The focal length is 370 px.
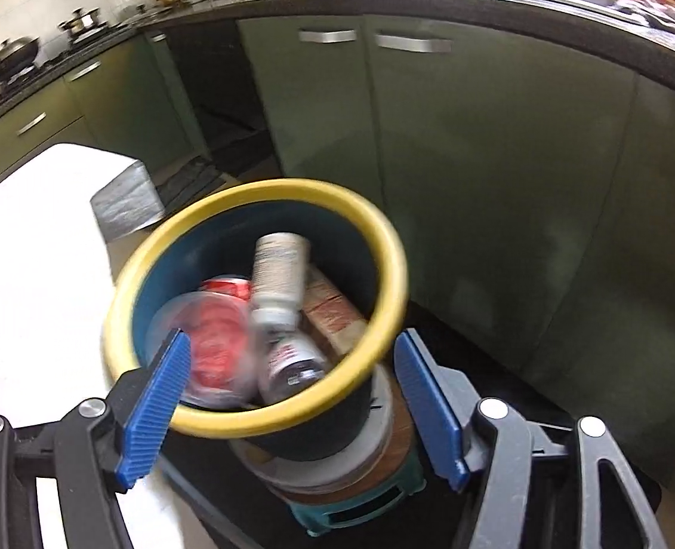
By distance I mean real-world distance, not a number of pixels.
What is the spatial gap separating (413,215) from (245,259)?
42.2 cm

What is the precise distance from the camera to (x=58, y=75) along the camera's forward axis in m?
1.012

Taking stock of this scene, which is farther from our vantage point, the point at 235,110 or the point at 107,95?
the point at 107,95

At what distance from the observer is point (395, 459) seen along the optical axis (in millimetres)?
459

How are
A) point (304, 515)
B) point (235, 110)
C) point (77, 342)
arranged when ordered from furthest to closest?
point (235, 110)
point (304, 515)
point (77, 342)

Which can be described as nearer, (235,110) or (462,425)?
(462,425)

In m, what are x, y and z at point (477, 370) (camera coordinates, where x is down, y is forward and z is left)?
(0.227, 0.799, -0.332)

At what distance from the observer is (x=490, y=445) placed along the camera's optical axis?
0.071 meters

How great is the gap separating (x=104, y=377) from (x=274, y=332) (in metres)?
0.153

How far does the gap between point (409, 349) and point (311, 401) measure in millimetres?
103

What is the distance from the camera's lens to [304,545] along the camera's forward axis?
2.068 ft

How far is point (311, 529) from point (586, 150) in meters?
0.771

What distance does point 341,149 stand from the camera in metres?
0.737

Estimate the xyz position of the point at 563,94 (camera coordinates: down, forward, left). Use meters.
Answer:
(-0.192, 0.322, -0.264)

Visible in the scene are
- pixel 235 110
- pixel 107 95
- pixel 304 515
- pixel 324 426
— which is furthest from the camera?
pixel 107 95

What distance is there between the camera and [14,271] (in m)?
0.242

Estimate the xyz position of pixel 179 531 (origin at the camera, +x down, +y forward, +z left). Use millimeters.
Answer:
(188, 197, 104)

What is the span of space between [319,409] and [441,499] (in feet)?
2.175

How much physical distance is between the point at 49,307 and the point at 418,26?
0.521 metres

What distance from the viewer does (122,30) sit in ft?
3.665

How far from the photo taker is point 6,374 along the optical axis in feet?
0.555

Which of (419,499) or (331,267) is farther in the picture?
(419,499)

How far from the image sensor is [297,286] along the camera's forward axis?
326 millimetres
